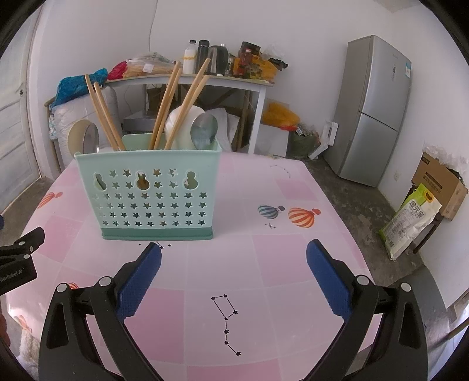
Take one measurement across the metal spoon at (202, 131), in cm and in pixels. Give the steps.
Real span ≈ 3.3 cm
Edges: (190, 132), (217, 131)
Apparent span = sqrt((217 - 190)^2 + (132 - 131)^2) = 27 px
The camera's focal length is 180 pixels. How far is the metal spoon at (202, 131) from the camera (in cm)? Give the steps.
Depth = focal length * real span / apparent span = 180 * 3.3 / 27 = 22.0 cm
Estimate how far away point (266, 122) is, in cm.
177.5
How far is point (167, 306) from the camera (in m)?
0.173
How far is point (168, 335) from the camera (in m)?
0.144
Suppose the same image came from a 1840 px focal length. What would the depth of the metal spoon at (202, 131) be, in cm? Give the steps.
Depth = focal length * real span / apparent span = 1840 * 3.3 / 27 = 224.9 cm
